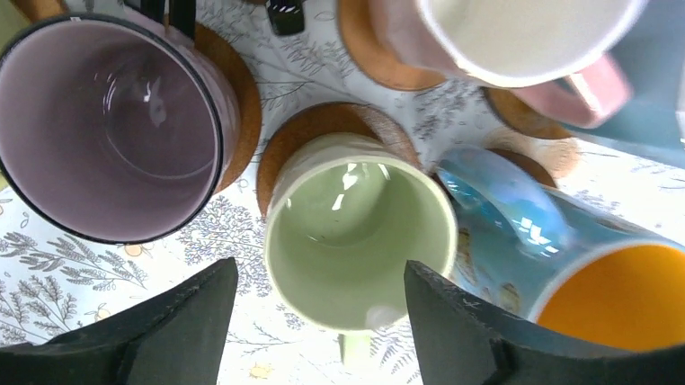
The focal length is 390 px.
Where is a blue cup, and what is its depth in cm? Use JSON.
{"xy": [596, 291], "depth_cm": 21.5}
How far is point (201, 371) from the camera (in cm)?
11.0
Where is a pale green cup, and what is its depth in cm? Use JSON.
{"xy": [360, 216], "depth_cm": 26.0}
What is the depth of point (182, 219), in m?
0.164
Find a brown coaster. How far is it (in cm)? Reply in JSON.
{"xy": [334, 117], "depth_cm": 23.8}
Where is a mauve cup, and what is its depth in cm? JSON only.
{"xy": [111, 103], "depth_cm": 22.1}
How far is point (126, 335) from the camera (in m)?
0.075
